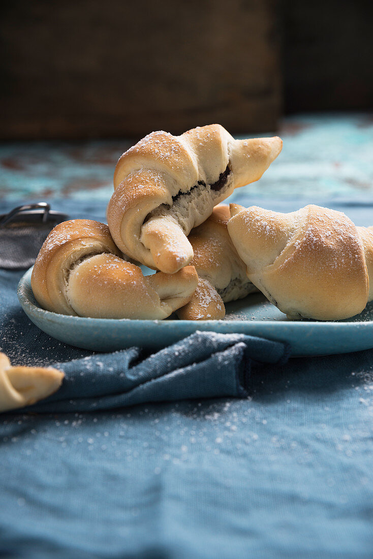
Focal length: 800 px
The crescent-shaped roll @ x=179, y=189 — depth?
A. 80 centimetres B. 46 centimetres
B
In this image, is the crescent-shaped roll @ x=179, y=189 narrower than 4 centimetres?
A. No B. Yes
A
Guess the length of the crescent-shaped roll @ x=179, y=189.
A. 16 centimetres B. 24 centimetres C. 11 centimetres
C
